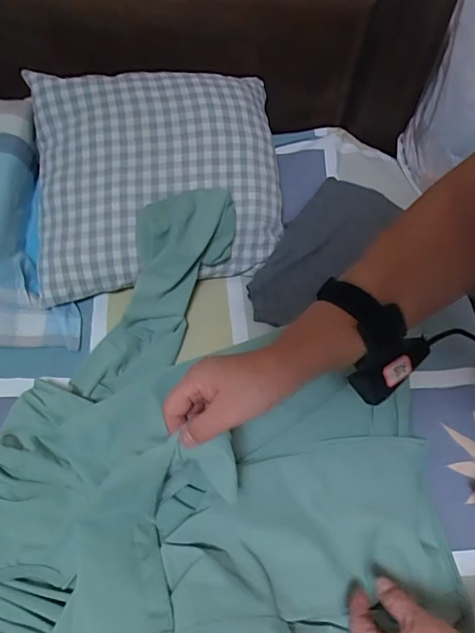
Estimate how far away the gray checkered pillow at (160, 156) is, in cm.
64.9
